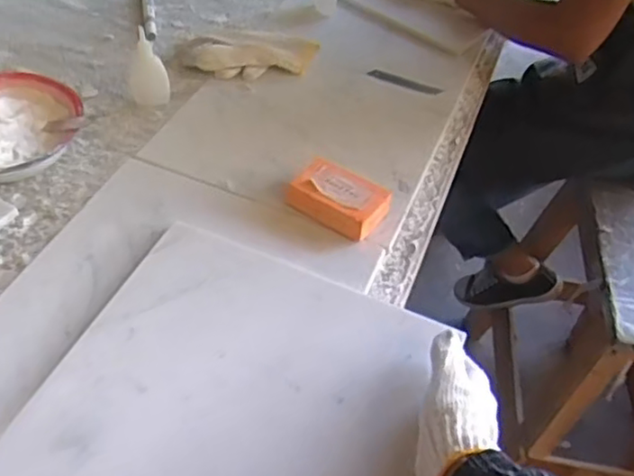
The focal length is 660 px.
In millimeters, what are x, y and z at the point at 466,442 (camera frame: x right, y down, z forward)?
(106, 144, 466)

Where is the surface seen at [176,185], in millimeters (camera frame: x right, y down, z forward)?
(-150, -56, 700)

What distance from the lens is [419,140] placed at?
78.0cm

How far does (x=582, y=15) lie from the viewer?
2.632 ft

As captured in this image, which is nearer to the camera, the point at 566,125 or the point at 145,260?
the point at 145,260

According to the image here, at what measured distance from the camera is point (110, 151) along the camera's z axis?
0.74 meters

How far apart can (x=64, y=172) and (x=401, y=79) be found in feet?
1.41

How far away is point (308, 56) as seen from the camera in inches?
33.57

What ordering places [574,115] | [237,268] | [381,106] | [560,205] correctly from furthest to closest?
1. [560,205]
2. [574,115]
3. [381,106]
4. [237,268]

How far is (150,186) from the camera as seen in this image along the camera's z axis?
2.285 feet

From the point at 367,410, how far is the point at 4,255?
1.234 ft

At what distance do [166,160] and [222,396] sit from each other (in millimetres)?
300

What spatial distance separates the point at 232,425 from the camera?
518 mm

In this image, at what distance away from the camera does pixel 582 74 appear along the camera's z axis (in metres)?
0.96

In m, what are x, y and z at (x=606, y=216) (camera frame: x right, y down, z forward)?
(0.425, -0.031, 0.968)

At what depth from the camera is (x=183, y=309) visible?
1.927 feet

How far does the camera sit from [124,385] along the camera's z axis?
1.756ft

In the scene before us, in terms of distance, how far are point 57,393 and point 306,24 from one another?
60.9cm

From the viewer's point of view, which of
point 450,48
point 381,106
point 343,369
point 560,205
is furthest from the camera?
point 560,205

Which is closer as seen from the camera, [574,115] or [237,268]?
[237,268]

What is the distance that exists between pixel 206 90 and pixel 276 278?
0.31 meters

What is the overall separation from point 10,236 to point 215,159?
0.23 meters
